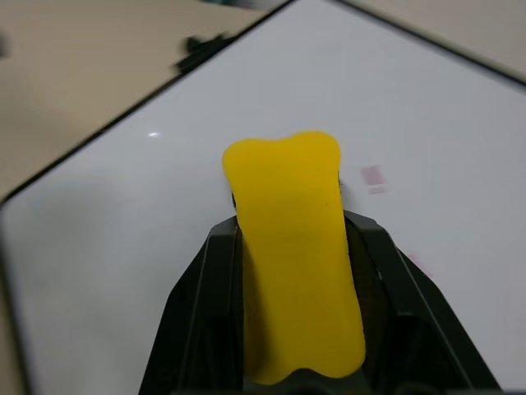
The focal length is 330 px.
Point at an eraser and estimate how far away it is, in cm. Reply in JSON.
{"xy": [295, 258], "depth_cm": 8.4}
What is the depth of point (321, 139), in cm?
9.8
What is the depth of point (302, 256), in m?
0.084
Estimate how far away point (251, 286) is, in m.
0.084
